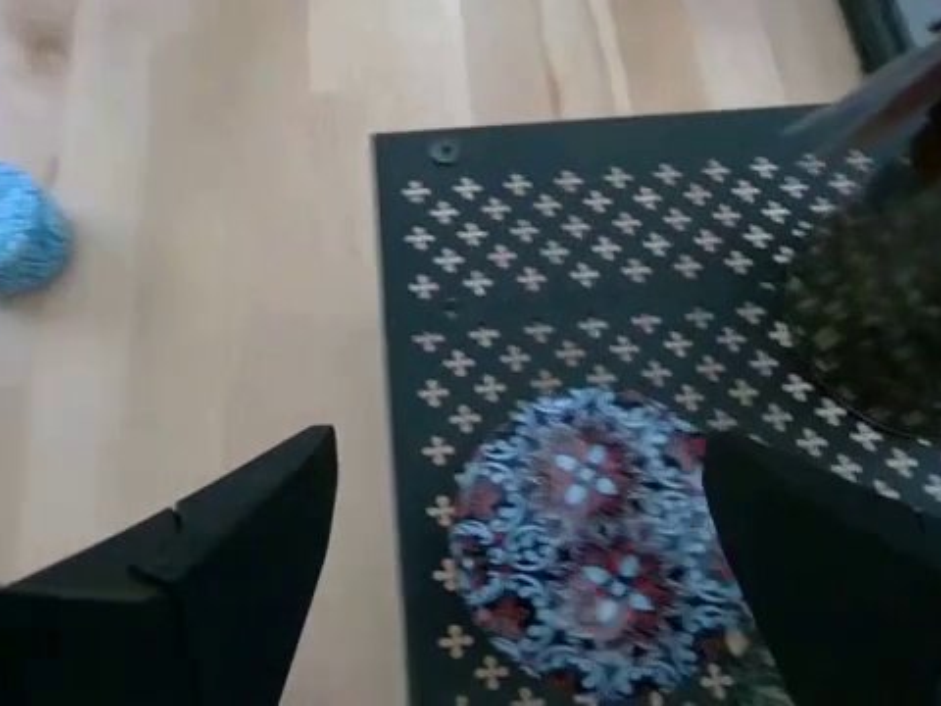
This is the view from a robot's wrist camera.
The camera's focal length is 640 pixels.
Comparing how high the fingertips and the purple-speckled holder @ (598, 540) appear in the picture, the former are higher.
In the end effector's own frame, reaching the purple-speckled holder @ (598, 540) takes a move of 1.6 centimetres right, 2.6 centimetres down and 1.1 centimetres forward.
